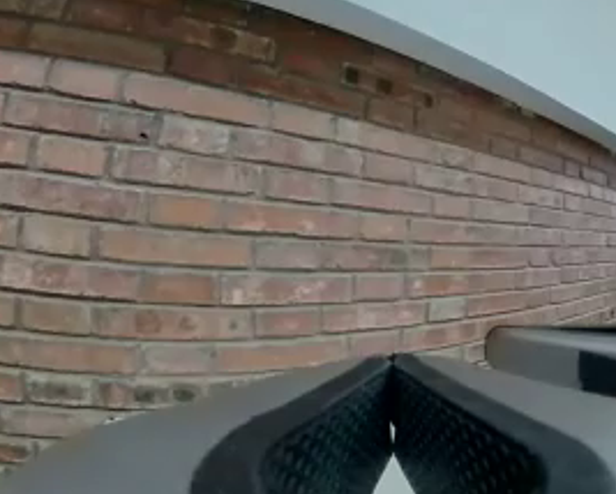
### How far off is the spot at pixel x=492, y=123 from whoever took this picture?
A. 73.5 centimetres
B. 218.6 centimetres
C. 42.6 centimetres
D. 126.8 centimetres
A

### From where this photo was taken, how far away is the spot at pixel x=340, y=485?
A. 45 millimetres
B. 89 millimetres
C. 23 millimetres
B

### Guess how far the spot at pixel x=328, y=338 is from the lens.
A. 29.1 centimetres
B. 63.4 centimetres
B

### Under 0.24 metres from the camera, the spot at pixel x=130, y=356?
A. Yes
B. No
B

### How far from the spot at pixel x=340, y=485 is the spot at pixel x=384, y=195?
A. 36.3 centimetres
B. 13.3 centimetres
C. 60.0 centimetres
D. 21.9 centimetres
C

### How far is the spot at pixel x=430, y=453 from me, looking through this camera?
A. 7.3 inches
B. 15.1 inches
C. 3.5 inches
C

